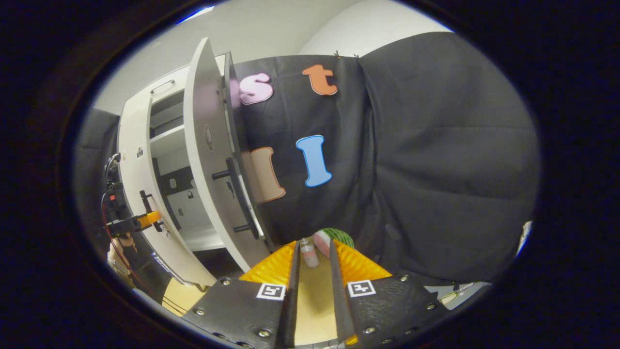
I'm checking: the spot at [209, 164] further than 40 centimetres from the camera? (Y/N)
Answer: N
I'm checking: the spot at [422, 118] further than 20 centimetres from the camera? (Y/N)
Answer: Y
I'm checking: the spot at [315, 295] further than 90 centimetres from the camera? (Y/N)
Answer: N
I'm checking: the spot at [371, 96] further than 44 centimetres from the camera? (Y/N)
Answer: Y
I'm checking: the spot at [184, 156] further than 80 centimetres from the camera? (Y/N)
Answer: N
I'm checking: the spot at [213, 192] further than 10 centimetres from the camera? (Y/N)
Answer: Y
